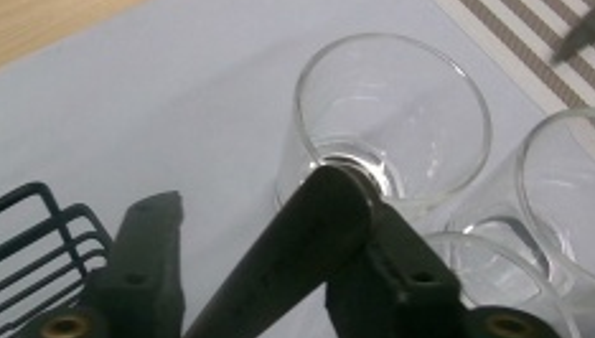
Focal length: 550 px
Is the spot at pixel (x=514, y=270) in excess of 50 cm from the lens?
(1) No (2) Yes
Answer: 1
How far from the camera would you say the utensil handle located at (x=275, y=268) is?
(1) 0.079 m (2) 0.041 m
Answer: 1
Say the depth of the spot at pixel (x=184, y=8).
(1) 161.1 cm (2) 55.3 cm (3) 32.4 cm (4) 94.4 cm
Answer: 3
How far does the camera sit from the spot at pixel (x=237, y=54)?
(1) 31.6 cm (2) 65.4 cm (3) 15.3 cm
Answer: 1
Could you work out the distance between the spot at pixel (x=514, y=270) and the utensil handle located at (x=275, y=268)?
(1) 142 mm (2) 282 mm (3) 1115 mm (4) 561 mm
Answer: 1
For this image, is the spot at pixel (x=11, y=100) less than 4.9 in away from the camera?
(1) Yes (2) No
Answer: 2
